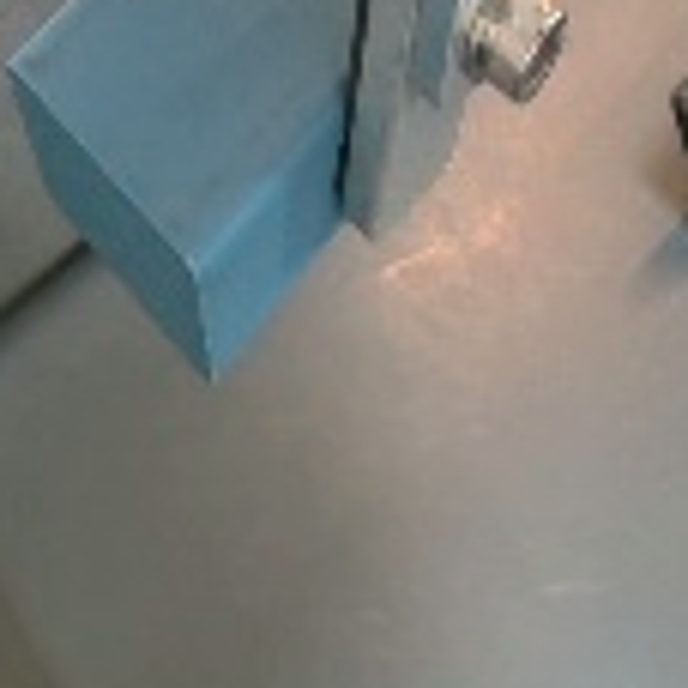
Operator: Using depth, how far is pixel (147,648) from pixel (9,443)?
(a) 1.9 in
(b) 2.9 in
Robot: b
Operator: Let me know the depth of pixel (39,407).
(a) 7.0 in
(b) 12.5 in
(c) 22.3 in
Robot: b
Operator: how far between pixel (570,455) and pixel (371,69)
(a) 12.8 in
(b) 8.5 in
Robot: b
